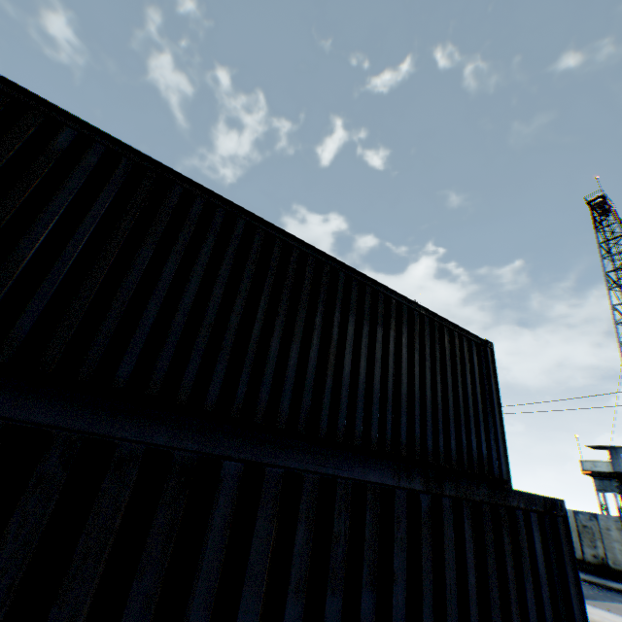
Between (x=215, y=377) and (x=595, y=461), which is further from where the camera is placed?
(x=595, y=461)

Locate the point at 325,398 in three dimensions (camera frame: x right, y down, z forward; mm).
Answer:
(189, 1180, 4172)

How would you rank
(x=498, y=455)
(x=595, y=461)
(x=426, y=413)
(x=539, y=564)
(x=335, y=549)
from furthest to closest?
1. (x=595, y=461)
2. (x=498, y=455)
3. (x=426, y=413)
4. (x=539, y=564)
5. (x=335, y=549)

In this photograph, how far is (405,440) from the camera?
472cm

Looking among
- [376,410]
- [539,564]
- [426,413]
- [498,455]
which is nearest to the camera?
[539,564]

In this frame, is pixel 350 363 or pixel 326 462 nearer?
pixel 326 462

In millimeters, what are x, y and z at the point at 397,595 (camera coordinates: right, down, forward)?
(628, 2074, 2270)

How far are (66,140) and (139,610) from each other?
4.29m

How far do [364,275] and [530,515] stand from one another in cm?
379

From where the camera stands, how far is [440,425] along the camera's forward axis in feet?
17.2

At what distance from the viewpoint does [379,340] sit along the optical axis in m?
5.11

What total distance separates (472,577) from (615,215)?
49.1 metres

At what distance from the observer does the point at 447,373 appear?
582cm

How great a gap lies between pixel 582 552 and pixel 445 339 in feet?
83.7

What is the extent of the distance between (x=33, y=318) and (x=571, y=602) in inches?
237

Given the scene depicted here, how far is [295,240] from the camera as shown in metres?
4.80

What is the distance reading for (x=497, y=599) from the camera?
109 inches

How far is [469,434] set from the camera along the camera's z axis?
5602 millimetres

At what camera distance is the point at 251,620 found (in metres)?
1.74

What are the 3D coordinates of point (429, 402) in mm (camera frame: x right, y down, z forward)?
(2004, 1558, 5277)

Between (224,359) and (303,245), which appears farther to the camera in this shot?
(303,245)

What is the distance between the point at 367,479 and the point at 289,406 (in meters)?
1.61

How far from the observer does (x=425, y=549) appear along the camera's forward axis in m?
2.53
